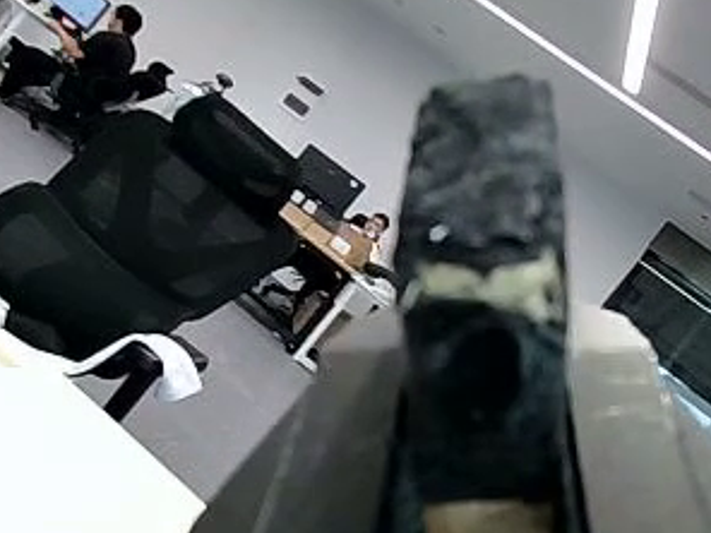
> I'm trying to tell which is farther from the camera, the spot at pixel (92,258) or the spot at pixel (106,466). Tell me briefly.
the spot at pixel (92,258)
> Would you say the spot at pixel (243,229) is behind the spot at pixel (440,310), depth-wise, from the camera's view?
yes
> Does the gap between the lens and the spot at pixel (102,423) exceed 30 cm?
yes
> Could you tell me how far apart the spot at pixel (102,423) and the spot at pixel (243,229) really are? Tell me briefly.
It comes to 87.1 cm.
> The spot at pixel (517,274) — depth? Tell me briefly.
Approximately 6.0 cm.
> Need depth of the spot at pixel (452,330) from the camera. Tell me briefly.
It's 6.2 cm away.
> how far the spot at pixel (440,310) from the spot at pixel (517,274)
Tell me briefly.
Roughly 0.7 cm.
